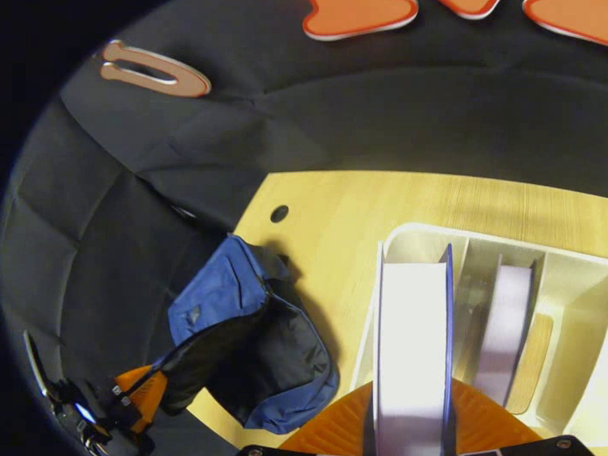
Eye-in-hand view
Quick one: how much further out is the spot at pixel (x=241, y=381) than the spot at pixel (x=387, y=340)?
Answer: About 34.4 cm
How much distance separates the camera from the spot at pixel (x=187, y=178)?
Answer: About 84.1 cm
the depth at the spot at pixel (x=246, y=185)?
Answer: About 91.0 cm
How much distance lies between the spot at pixel (x=398, y=135) and the spot at pixel (x=387, y=340), point to point?
Answer: About 42.5 cm
